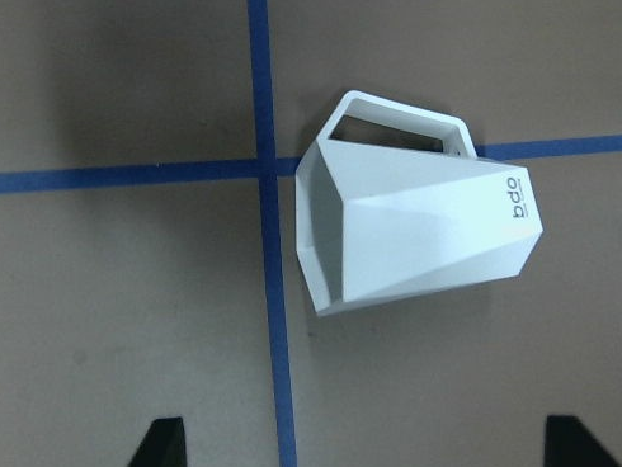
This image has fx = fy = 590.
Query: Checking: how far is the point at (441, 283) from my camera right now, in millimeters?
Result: Roughly 261 millimeters.
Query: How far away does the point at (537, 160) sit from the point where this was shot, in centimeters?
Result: Roughly 33.7 centimeters.
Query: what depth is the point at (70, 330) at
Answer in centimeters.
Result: Roughly 29.2 centimeters.
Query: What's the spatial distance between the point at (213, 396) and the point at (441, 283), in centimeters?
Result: Roughly 13.8 centimeters.
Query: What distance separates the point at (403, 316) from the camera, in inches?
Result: Roughly 13.2 inches.
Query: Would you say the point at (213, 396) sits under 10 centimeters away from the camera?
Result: No.
